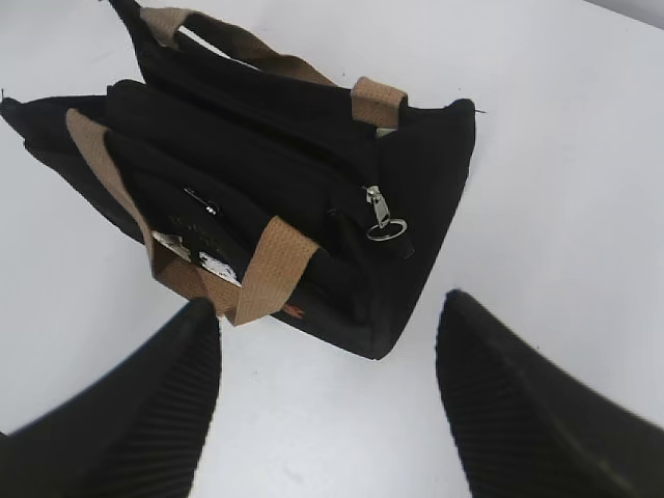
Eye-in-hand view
please estimate depth for the zipper seen at (380, 212)
No need to be exact. Tell me briefly.
Answer: The depth is 256 millimetres.
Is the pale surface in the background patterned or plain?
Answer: Plain, with no obvious pattern
Find the distance between the spot at pixel (166, 312) and the camera. No need to be exact. Tell me briefly.
Answer: I'd estimate 441 millimetres.
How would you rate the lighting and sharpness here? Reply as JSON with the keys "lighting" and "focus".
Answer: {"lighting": "bright and even", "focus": "slightly soft"}
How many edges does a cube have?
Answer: Twelve
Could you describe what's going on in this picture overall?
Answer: A crumpled black fabric item with tan straps and a metal zipper pull lies on a plain, pale surface. Two dark gripper fingers reach in from the bottom of the view, with nothing held between them.
